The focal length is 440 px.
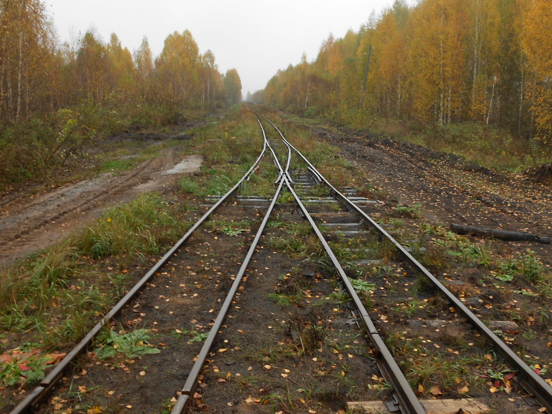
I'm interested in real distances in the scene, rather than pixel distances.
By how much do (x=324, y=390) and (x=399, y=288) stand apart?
243 cm

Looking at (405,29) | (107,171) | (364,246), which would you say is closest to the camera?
(364,246)

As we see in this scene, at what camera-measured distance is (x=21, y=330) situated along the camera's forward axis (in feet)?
15.4

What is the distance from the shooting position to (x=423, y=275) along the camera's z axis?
232 inches

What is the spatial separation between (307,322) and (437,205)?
23.1 ft

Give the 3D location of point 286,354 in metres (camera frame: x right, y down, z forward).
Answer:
(0.10, 1.41, 4.23)

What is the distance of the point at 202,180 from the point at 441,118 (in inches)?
773

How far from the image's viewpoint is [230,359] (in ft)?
13.5

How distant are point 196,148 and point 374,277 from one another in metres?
16.7

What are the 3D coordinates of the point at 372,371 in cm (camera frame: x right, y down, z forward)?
(87, 148, 395)

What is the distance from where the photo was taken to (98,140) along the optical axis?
2347 cm

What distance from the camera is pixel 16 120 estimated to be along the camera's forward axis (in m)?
18.4

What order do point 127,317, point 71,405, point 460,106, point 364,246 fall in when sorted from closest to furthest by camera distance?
point 71,405 → point 127,317 → point 364,246 → point 460,106

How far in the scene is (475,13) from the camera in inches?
1112

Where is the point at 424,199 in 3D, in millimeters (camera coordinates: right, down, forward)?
(3840, -209, 11257)

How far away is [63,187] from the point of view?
1281 centimetres

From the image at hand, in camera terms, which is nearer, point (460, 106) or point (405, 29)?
point (460, 106)

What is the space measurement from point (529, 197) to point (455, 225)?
4693mm

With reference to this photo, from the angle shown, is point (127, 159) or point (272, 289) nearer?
point (272, 289)

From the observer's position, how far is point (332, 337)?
4499 millimetres

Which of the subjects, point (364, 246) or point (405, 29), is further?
point (405, 29)

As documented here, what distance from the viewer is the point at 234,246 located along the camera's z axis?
24.0 feet

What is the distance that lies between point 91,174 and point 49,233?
6.79m
